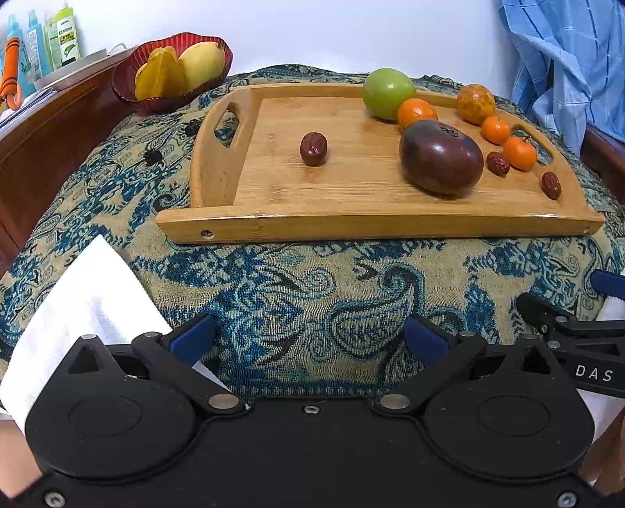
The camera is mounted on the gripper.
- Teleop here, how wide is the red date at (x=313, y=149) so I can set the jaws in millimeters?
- 21 mm.
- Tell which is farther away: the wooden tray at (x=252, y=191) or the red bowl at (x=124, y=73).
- The red bowl.
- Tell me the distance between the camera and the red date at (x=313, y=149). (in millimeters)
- 220 mm.
